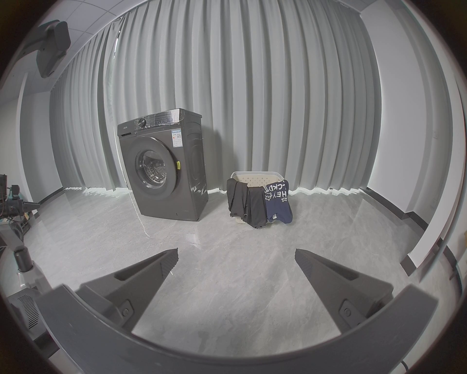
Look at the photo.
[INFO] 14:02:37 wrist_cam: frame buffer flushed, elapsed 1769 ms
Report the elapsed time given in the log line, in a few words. 1769 ms
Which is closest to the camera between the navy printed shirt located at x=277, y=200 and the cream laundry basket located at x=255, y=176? The navy printed shirt.
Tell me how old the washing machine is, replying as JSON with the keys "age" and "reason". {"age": null, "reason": "The photo doesn't show how old the washing machine is."}
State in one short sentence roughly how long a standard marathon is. A standard marathon is about 42.2 kilometres long.
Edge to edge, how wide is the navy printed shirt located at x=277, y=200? Approximately 0.154 m.
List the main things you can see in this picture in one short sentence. I can see a dark washing machine, a basket with dark clothes hung over its edge, long pale curtains, a shiny tiled floor and the gripper's two jaws.
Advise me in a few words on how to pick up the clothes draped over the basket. Pinch the fabric and lift gently.
